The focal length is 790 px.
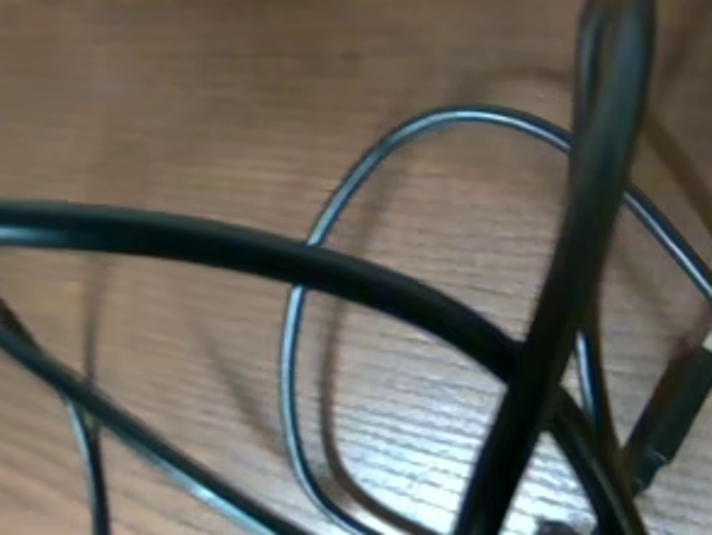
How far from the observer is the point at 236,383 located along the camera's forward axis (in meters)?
0.242

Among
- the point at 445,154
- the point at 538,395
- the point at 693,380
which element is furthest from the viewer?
the point at 445,154

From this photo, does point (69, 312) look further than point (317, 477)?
Yes

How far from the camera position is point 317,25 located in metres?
0.234

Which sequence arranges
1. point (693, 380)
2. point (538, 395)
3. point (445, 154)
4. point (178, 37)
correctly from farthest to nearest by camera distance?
point (178, 37) > point (445, 154) > point (693, 380) > point (538, 395)

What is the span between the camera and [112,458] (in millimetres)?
260

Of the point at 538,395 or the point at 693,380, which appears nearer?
the point at 538,395

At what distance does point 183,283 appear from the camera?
0.821 ft

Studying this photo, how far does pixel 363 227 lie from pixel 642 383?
84 mm

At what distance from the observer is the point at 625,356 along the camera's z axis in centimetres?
19.9

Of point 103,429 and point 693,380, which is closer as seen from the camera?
point 693,380

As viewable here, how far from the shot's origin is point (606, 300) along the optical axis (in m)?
0.201

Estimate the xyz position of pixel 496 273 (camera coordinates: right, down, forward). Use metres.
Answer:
(0.037, 0.002, 0.212)

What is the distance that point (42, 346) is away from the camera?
27.3 cm

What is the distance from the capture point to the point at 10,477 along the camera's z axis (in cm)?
27.8

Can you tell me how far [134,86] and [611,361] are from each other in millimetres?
170

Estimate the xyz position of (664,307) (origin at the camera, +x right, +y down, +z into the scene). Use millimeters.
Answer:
(74, 10, 197)

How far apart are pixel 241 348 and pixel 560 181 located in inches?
4.11

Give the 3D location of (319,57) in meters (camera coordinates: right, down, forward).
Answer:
(-0.011, -0.061, 0.234)

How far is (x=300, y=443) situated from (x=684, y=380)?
10.6cm

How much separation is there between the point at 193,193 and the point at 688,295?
0.476 ft

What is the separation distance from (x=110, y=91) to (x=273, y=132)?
6.5 cm

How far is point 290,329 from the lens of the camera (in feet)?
0.760
